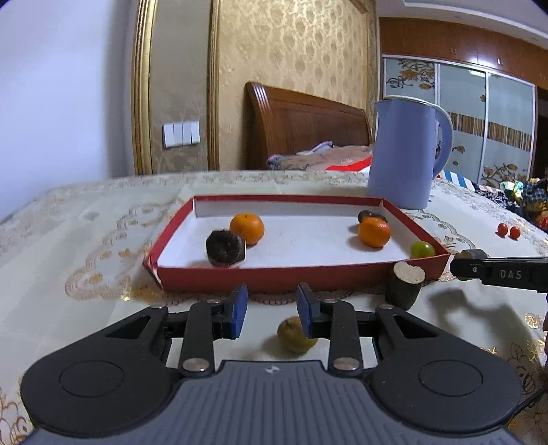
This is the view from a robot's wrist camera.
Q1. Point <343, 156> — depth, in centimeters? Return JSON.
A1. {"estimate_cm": 149.1}

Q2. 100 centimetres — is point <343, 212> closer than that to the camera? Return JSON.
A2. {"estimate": true}

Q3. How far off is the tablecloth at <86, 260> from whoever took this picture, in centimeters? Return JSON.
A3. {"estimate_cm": 26.3}

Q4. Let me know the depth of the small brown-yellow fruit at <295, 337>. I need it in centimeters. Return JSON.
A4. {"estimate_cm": 16.5}

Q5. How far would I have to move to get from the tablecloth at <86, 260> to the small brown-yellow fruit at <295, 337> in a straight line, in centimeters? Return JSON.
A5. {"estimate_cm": 27.2}

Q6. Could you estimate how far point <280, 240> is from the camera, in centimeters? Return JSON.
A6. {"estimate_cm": 32.9}

